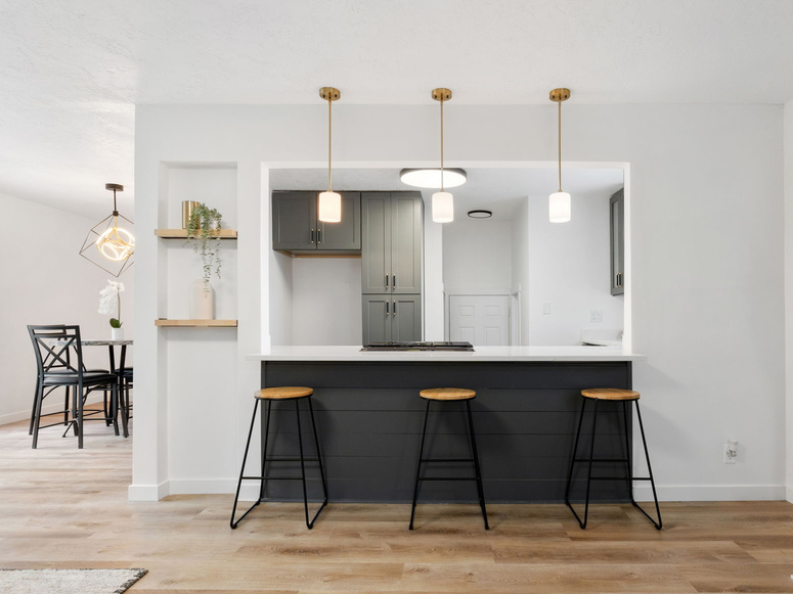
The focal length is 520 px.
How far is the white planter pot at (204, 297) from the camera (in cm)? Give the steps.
Edges: (203, 279), (202, 320)
Real span ≈ 25.6 cm
Apparent span = √((203 - 202)² + (320 - 279)²) = 41 px
Distance from the camera = focal length × real span / apparent span = 520 × 25.6 / 41 = 324.7 cm
